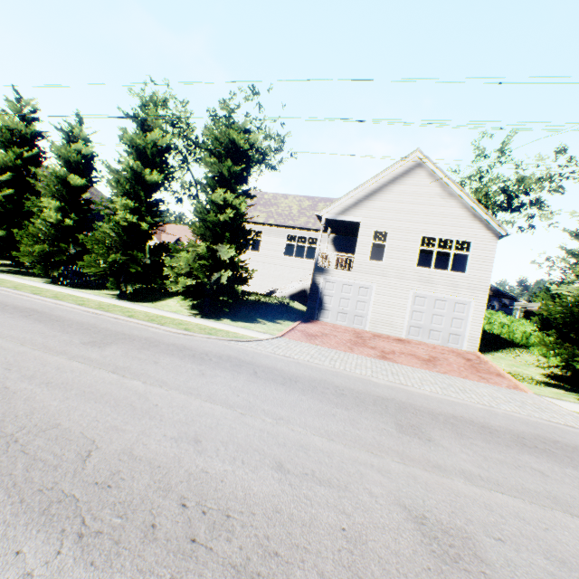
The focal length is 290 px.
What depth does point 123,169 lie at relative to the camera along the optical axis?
1625 cm

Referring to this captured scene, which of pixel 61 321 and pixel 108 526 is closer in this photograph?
pixel 108 526

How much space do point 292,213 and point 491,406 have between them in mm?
21804

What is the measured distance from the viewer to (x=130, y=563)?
7.73 ft

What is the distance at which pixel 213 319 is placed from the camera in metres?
14.9

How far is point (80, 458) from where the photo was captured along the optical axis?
135 inches

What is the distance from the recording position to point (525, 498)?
4160 mm

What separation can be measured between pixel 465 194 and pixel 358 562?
18490 millimetres

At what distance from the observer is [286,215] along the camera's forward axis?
26.2m

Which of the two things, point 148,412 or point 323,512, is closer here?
point 323,512

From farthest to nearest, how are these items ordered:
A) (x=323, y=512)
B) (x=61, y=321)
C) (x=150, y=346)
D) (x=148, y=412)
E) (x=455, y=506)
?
1. (x=61, y=321)
2. (x=150, y=346)
3. (x=148, y=412)
4. (x=455, y=506)
5. (x=323, y=512)

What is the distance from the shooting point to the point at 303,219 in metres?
25.5

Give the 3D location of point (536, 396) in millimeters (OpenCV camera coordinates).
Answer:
(8802, 3828, 10336)

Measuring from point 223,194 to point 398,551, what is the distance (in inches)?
576

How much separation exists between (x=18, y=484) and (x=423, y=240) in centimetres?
2196

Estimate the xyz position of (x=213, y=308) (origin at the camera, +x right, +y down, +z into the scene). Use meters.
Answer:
(-4.30, 1.11, 16.48)

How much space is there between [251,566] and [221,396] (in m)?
3.48

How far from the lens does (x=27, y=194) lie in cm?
1933

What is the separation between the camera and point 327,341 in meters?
14.0

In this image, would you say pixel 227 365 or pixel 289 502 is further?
pixel 227 365

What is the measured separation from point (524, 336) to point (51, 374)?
84.2ft

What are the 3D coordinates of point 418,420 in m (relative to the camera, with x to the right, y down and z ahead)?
(2.84, 2.88, 6.38)

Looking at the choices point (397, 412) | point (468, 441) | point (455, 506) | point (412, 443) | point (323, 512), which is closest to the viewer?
point (323, 512)
